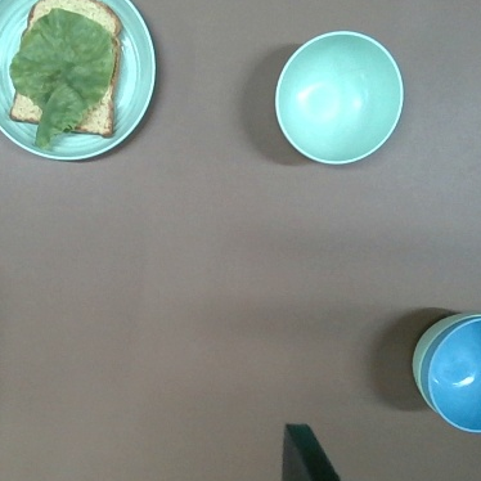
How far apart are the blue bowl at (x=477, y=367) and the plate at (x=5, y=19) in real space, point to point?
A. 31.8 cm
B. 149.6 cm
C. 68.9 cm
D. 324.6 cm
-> C. 68.9 cm
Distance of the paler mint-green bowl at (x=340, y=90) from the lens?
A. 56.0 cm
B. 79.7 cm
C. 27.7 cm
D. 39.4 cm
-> A. 56.0 cm
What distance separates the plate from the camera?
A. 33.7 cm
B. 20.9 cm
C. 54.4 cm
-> C. 54.4 cm
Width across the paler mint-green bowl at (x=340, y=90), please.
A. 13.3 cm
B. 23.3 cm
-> A. 13.3 cm
